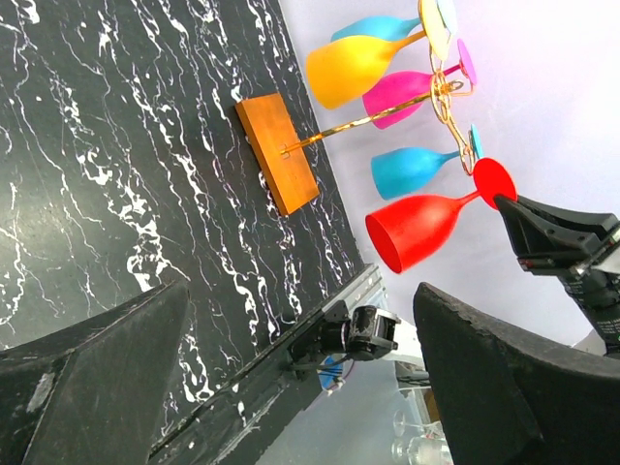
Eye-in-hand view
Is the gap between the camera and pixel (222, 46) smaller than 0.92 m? Yep
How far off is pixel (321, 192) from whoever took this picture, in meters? 0.819 m
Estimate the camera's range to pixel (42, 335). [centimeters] 37.2 cm
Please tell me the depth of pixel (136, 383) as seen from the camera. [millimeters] 103 mm
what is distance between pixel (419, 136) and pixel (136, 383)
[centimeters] 78.0 cm
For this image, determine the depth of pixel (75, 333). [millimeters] 87 mm
